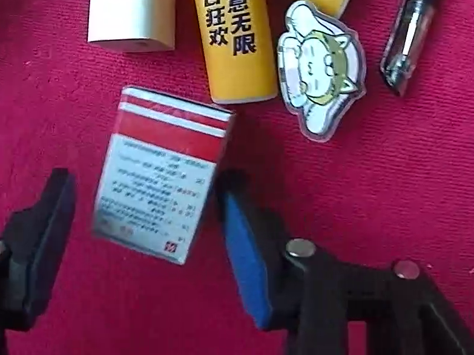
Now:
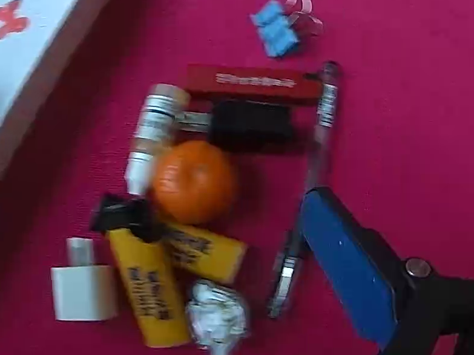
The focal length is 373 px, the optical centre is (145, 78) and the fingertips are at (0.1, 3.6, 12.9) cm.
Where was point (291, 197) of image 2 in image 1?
out of view
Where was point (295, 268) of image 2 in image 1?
[421, 15]
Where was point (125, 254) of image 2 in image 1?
out of view
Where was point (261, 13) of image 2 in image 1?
out of view
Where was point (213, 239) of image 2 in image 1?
out of view
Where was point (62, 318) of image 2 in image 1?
[96, 38]
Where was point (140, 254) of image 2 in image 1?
out of view
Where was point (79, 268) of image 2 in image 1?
out of view
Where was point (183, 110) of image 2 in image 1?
out of view
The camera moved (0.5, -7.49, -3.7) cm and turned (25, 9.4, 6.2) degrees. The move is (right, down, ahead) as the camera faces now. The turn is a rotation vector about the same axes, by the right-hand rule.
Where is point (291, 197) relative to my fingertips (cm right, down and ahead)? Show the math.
Match in image 1: out of view, so can't triangulate
Depth ≈ 17.7 cm
Right of the camera ≈ 7.6 cm
Down from the camera ≈ 6.2 cm
Offset = (right, down, depth) - fingertips = (7.6, 6.2, 17.7) - (0.1, 3.6, 12.9) = (7.5, 2.6, 4.8) cm
Would closing now pinch that exact spot? no
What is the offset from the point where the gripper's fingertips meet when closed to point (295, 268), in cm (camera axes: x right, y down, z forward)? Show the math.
Match in image 1: (421, 15)
Lens distortion: too large to triangulate
Depth ≈ 15.5 cm
Right of the camera ≈ 7.4 cm
Down from the camera ≈ 9.3 cm
Offset = (right, down, depth) - fingertips = (7.4, 9.3, 15.5) - (0.1, 3.6, 12.9) = (7.3, 5.7, 2.6) cm
Would closing now pinch that exact spot? no
